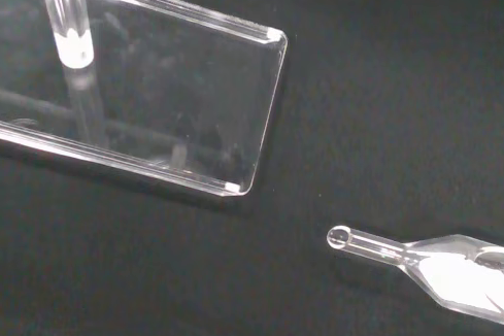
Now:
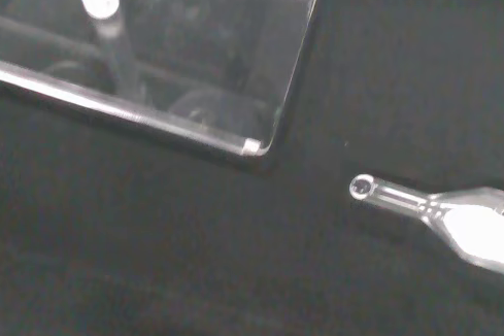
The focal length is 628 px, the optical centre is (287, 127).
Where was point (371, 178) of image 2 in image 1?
[348, 229]
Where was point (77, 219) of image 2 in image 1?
[48, 277]
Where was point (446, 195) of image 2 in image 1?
[421, 243]
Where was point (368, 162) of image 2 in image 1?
[342, 211]
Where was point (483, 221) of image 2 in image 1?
[457, 266]
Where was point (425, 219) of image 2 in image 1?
[402, 267]
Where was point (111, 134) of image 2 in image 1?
[84, 188]
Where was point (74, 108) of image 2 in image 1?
[44, 162]
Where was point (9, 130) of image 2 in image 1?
out of view
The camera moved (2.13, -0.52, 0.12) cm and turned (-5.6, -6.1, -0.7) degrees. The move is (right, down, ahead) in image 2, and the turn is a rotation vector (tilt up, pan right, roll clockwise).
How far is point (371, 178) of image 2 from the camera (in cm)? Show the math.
In image 1: (348, 229)
Lens distortion: small
Corrected for the turn = (348, 229) rotated by (5.6, 6.1, 0.7) degrees = (415, 169)
Disparity in x = 415 - 371 = 44 px
Pixels from centre = 415 - 287 = 128 px
Depth = (focal length * move right - pixels from centre * move ahead) / disparity = (628 * 2.13 - 128 * 0.12) / 44 = (1337.64 - 15.36) / 44 = 1322.28 / 44 = 30.1 cm
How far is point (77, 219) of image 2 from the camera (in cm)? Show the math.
In image 1: (48, 277)
Lens distortion: small
Corrected for the turn = (48, 277) rotated by (5.6, 6.1, 0.7) degrees = (124, 207)
Disparity in x = 124 - 77 = 47 px
Pixels from centre = 124 - 287 = -163 px
Depth = (focal length * move right - pixels from centre * move ahead) / disparity = (628 * 2.13 - (-163) * 0.12) / 47 = (1337.64 - (-19.56)) / 47 = 1357.2 / 47 = 28.9 cm
